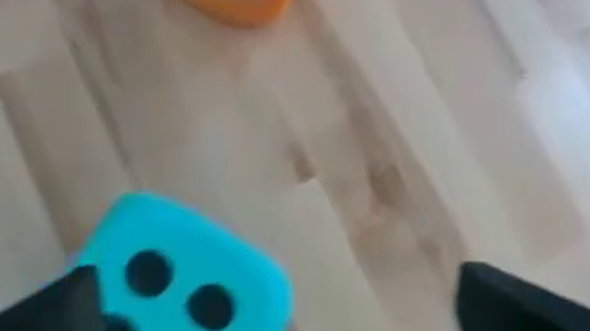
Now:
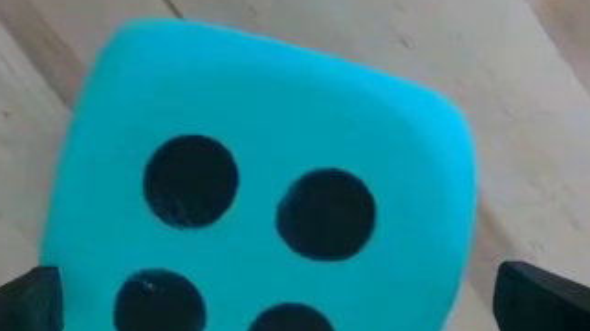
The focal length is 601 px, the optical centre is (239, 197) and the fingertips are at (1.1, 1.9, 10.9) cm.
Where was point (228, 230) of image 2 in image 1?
[160, 303]
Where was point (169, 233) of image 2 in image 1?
[131, 297]
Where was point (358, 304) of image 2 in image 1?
out of view
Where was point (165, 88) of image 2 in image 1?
[148, 226]
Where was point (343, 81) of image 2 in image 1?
[232, 242]
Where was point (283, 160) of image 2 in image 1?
[196, 274]
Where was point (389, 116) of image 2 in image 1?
[251, 264]
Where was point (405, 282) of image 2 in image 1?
out of view
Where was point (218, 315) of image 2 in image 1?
out of view
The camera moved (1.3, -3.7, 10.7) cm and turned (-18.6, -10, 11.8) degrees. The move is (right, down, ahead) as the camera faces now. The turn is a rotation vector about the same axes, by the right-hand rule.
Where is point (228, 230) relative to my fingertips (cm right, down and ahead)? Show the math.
Match in image 1: (160, 303)
Lens distortion: small
With the camera's turn undone = (160, 303) rotated by (18.6, 10, -11.8) degrees = (269, 110)
Shift in y = 110 - 230 = -120 px
Pixels from centre = 110 - 197 = -87 px
Depth = (focal length × move down - pixels from centre × move ahead) / shift = (601 × (-3.7) - (-87) × 10.7) / (-120) = (-2223.7 - (-930.9)) / (-120) = -1292.8 / (-120) = 10.8 cm
Right of the camera = (x - centre x) × depth / focal length = (228 - 239) × 10.8 / 601 = -0.2 cm
Down from the camera = (y - centre y) × depth / focal length = (230 - 197) × 10.8 / 601 = 0.6 cm
Offset = (right, down, depth) - fingertips = (-0.2, 0.6, 10.8) - (1.1, 1.9, 10.9) = (-1.3, -1.3, -0.1) cm
If I closed now, would that point be between the fingertips? maybe
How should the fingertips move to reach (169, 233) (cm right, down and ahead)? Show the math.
Match in image 1: (131, 297)
Lens distortion: small
With the camera's turn undone = (131, 297) rotated by (18.6, 10, -11.8) degrees = (240, 110)
Shift in y = 110 - 233 = -123 px
Pixels from centre = 110 - 197 = -87 px
Depth = (focal length × move down - pixels from centre × move ahead) / shift = (601 × (-3.7) - (-87) × 10.7) / (-123) = (-2223.7 - (-930.9)) / (-123) = -1292.8 / (-123) = 10.5 cm
Right of the camera = (x - centre x) × depth / focal length = (169 - 239) × 10.5 / 601 = -1.2 cm
Down from the camera = (y - centre y) × depth / focal length = (233 - 197) × 10.5 / 601 = 0.6 cm
Offset = (right, down, depth) - fingertips = (-1.2, 0.6, 10.5) - (1.1, 1.9, 10.9) = (-2.3, -1.3, -0.4) cm
If I closed now, would that point be between the fingertips? maybe
